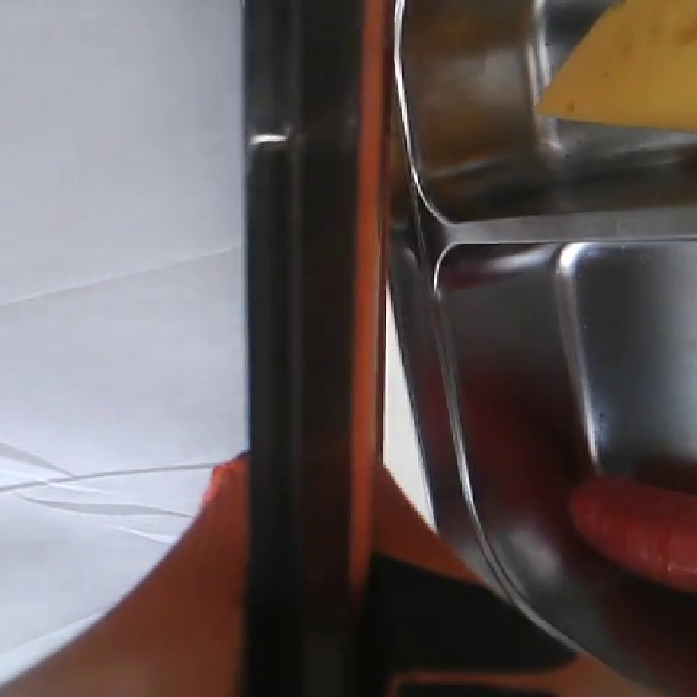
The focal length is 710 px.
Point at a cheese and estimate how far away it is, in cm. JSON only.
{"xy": [659, 64], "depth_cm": 14.9}
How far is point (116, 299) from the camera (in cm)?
54.4
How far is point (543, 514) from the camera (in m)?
0.244
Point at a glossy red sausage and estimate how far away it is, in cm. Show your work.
Location: (689, 543)
Edge pixels: (664, 585), (674, 492)
Apparent span = √((674 - 664)² + (585 - 492)²) = 94 px
Actual span ≈ 2.6 cm
Depth = focal length · actual span / apparent span = 710 · 2.6 / 94 = 19.6 cm
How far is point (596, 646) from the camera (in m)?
0.206
